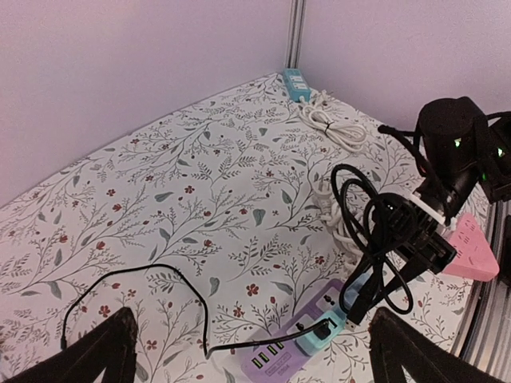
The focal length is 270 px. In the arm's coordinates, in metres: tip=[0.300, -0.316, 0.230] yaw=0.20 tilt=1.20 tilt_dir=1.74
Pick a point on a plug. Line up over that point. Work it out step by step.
Plug: pixel (313, 342)
Going straight down, the gripper lands at: (238, 376)
Offset right in the image: about 0.067 m
Offset up in the image: about 0.024 m
Image right, in the arm's axes = (cos(yaw), sin(yaw)) = (cos(0.20), sin(0.20)) = (0.980, 0.199)
Image up, in the arm's axes = (-sin(yaw), cos(yaw)) = (-0.199, 0.980)
Move = offset right * image right + offset up * image up = 0.067 * (0.980, 0.199) + 0.024 * (-0.199, 0.980) = (0.061, 0.037) m
Goal = tip + move = (0.300, -0.316) + (0.061, 0.037) = (0.361, -0.279) m
Length of the move = sqrt(0.061^2 + 0.037^2) = 0.071 m
Already lined up (within 0.02 m)? 0.071 >= 0.02, so no
